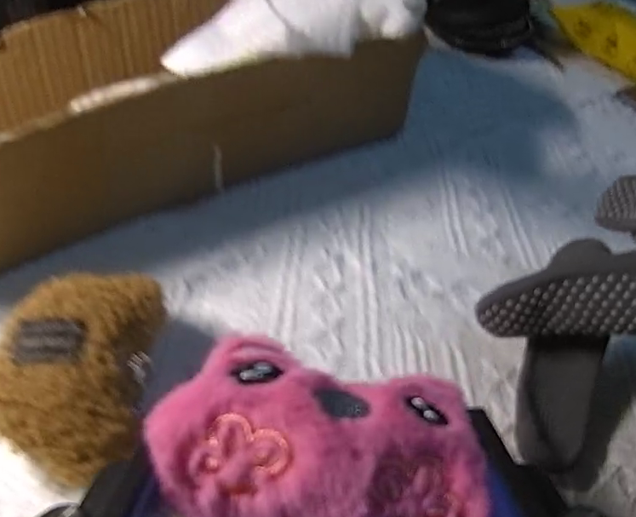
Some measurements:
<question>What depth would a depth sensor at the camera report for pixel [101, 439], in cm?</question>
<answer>12.9 cm or so.</answer>
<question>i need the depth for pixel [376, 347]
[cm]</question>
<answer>It's 18.6 cm away.</answer>
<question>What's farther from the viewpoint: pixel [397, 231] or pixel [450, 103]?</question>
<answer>Probably pixel [450, 103].</answer>
